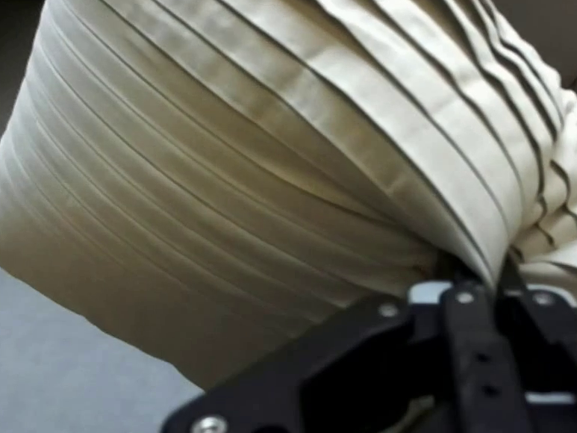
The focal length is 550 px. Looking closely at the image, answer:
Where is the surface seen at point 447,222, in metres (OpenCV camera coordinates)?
(0.040, 0.001, 0.133)

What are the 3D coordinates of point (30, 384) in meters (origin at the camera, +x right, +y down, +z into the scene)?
(-0.231, 0.153, 0.533)

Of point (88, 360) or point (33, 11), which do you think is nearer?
point (88, 360)

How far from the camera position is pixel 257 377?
99 millimetres

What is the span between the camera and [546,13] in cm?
58.6

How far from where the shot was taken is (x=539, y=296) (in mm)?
121

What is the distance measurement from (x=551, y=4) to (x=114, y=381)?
23.56 inches

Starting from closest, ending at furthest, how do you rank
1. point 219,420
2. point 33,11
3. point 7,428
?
point 219,420
point 7,428
point 33,11

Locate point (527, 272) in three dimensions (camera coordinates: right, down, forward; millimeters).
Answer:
(68, 16, 149)

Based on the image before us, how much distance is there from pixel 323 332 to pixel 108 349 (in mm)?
483

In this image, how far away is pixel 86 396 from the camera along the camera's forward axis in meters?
0.532

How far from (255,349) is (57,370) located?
16.94 inches

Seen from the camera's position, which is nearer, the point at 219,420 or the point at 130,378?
the point at 219,420

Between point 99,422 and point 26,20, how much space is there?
0.458 meters

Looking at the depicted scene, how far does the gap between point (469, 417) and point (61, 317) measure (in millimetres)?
540

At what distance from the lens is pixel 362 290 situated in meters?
0.151

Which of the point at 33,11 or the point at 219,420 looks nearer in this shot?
the point at 219,420

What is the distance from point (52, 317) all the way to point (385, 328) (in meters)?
0.512

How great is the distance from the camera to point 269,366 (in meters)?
0.102

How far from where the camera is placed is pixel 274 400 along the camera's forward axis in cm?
9.3

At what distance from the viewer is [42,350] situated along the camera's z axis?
0.544m

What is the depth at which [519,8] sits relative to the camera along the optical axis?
1.906 feet

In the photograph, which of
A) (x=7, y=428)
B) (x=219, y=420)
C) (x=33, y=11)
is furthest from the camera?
(x=33, y=11)
